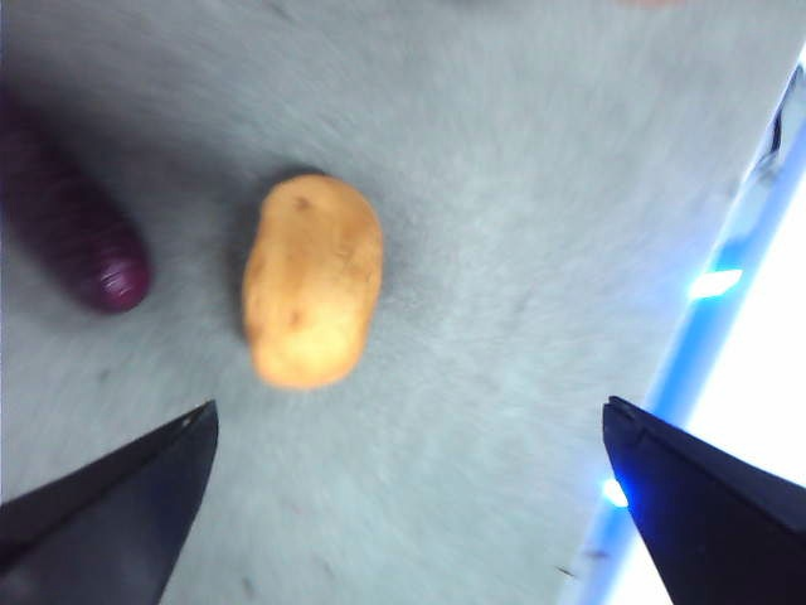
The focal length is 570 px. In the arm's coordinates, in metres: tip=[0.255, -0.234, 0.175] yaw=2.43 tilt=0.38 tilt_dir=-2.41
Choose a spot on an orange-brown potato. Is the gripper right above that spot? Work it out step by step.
Orange-brown potato: pixel (315, 267)
Where the gripper would land: (398, 362)
Offset right in the picture ≈ -0.034 m
Offset up in the picture ≈ 0.044 m
Picture right, in the arm's axes = (cos(yaw), sin(yaw)) = (cos(2.43), sin(2.43)) = (-0.757, 0.653)
Picture up, in the arm's axes = (-sin(yaw), cos(yaw)) = (-0.653, -0.757)
Move = offset right * picture right + offset up * picture up = -0.034 * (-0.757, 0.653) + 0.044 * (-0.653, -0.757) = (-0.003, -0.056) m
New position = tip + move = (0.255, -0.234) + (-0.003, -0.056) = (0.252, -0.290) m
Distance to move = sqrt((-0.003)^2 + (-0.056)^2) = 0.056 m
Lined up (within 0.02 m)? 0.056 >= 0.02, so no
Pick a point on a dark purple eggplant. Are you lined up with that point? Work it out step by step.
Dark purple eggplant: pixel (59, 213)
Where the gripper would land: (398, 362)
Offset right in the picture ≈ -0.144 m
Offset up in the picture ≈ 0.069 m
Picture right, in the arm's axes = (cos(yaw), sin(yaw)) = (cos(2.43), sin(2.43)) = (-0.757, 0.653)
Picture up, in the arm's axes = (-sin(yaw), cos(yaw)) = (-0.653, -0.757)
Move = offset right * picture right + offset up * picture up = -0.144 * (-0.757, 0.653) + 0.069 * (-0.653, -0.757) = (0.064, -0.146) m
New position = tip + move = (0.255, -0.234) + (0.064, -0.146) = (0.319, -0.380) m
Distance to move = sqrt(0.064^2 + (-0.146)^2) = 0.159 m
Lined up (within 0.02 m)? 0.159 >= 0.02, so no
